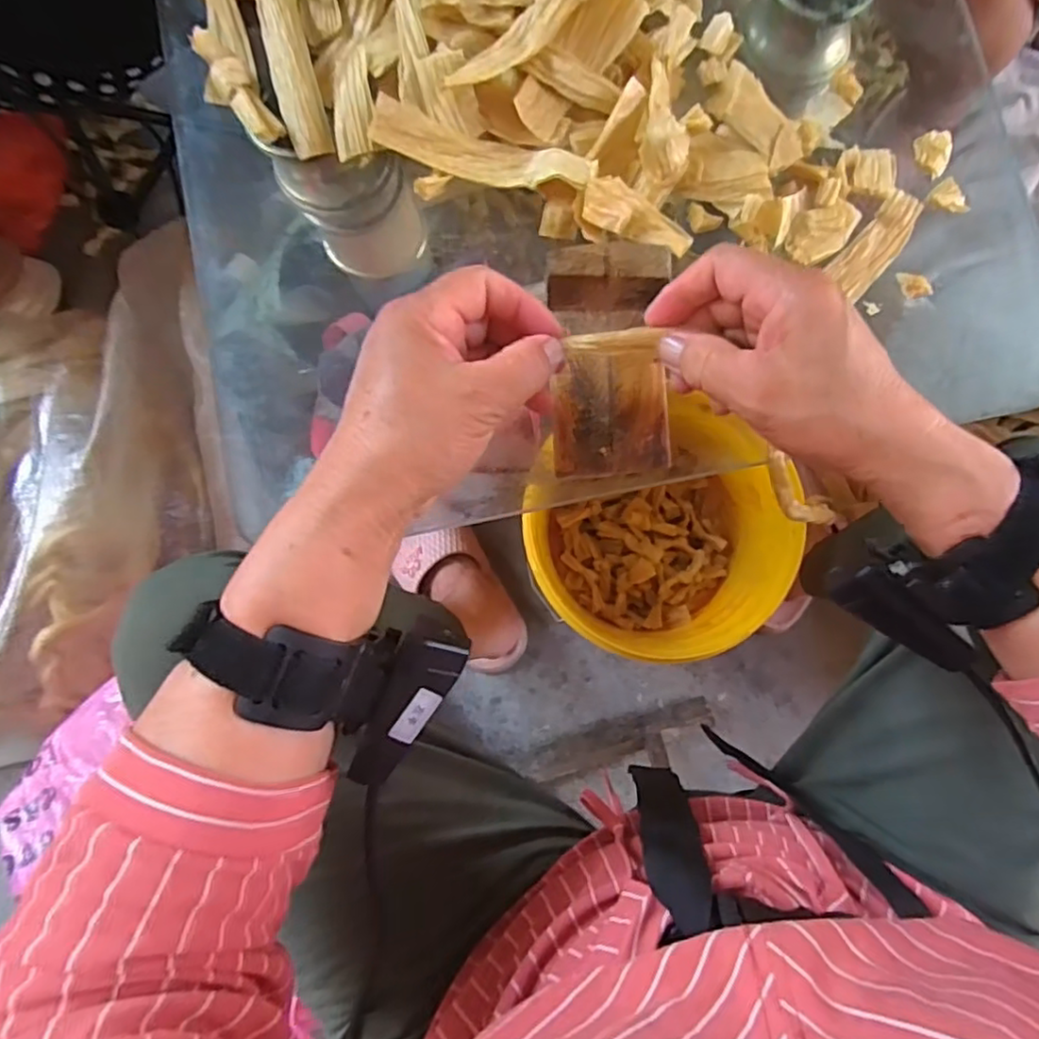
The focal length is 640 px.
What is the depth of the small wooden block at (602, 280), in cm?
32.7
